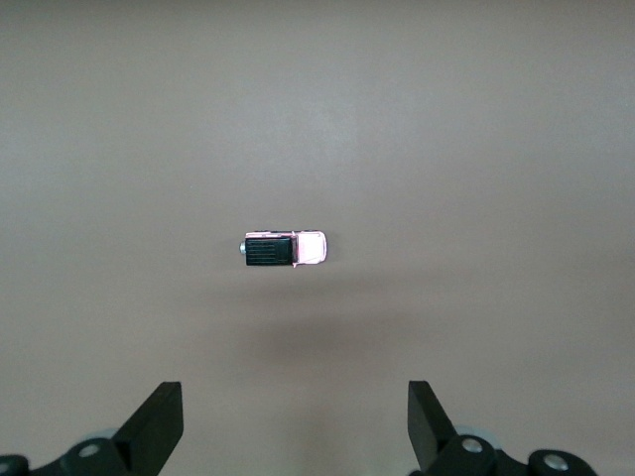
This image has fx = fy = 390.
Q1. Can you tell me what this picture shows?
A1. A small pink toy car with a black roof sits alone on a plain greyish surface, with two dark gripper fingers reaching in from the bottom corners.

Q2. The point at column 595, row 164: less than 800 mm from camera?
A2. yes

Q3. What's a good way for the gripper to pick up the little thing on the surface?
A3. Close the fingers gently across its narrow sides and lift it straight up.

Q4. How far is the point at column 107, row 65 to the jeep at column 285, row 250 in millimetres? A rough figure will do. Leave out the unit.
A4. 396

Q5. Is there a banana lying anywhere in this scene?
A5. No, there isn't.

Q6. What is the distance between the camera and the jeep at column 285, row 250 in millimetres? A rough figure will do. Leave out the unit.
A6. 581

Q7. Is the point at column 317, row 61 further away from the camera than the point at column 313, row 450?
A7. no

